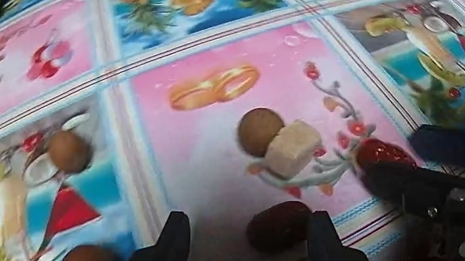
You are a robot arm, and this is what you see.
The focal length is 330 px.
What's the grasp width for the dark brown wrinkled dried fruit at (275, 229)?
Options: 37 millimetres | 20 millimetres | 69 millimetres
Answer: 20 millimetres
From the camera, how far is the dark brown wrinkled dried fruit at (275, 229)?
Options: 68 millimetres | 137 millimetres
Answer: 137 millimetres
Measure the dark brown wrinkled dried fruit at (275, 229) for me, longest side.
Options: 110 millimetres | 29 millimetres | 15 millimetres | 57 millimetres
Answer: 29 millimetres
